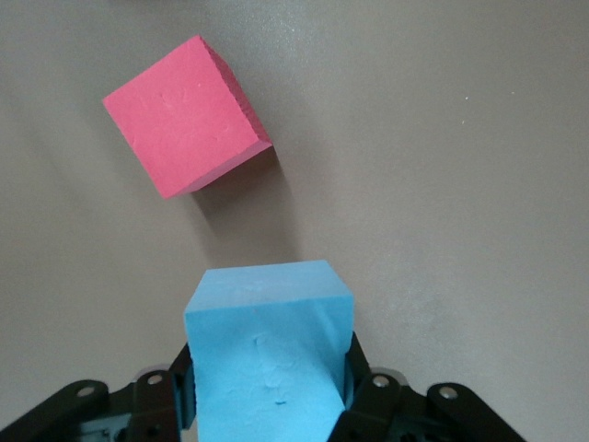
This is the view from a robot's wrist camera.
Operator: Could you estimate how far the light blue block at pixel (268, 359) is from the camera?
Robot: Roughly 0.127 meters from the viewpoint.
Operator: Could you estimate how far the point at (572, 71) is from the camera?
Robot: Roughly 0.223 meters from the viewpoint.
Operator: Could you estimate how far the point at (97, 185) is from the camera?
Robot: Roughly 0.253 meters from the viewpoint.
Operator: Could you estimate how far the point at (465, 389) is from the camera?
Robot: Roughly 0.108 meters from the viewpoint.
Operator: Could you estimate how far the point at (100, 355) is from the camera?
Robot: Roughly 0.279 meters from the viewpoint.
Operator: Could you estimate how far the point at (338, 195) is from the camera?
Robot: Roughly 0.245 meters from the viewpoint.
